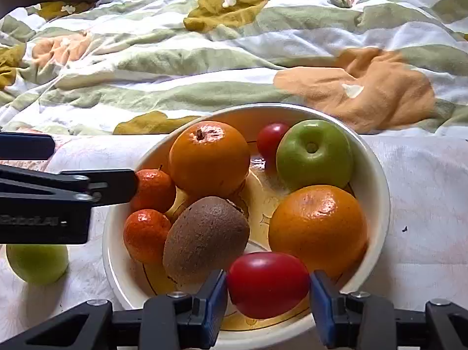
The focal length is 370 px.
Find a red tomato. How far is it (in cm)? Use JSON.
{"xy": [266, 285], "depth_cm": 13.5}
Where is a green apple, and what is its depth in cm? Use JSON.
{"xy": [313, 154], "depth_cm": 23.4}
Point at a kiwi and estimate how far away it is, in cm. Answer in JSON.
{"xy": [206, 238], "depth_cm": 21.7}
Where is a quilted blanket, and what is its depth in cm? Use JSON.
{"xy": [414, 43], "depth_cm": 61.6}
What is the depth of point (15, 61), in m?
0.949
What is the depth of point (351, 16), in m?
0.696
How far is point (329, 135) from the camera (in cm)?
23.4
